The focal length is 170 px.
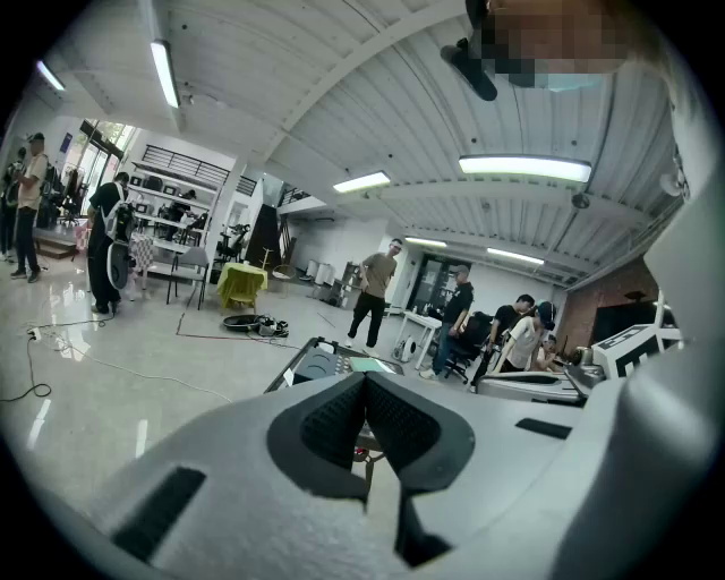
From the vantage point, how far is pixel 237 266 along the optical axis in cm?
197.4

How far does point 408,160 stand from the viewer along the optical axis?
2.089m

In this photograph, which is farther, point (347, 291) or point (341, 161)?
point (347, 291)

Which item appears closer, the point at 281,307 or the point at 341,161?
the point at 341,161

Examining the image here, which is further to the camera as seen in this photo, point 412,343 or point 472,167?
point 412,343

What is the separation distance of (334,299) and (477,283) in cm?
431.6

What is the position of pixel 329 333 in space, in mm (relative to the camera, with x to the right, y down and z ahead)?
(-590, 758, 2828)

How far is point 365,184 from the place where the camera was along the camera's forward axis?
2.391 metres

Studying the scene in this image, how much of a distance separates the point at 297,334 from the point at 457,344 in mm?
2421

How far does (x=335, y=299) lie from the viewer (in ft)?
15.698

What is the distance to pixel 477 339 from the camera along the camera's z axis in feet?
8.110

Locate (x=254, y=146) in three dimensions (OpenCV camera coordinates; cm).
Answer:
(-216.1, -282.4, 244.2)

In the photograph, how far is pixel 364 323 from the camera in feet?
13.315

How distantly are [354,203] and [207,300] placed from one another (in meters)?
3.900

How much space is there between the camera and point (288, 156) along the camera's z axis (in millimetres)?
2771

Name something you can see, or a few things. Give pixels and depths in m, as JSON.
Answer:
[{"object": "table", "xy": [425, 322], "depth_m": 2.486}, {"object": "hall", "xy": [372, 290], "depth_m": 2.441}]

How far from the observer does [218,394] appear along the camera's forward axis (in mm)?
912

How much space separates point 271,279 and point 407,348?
344.2cm
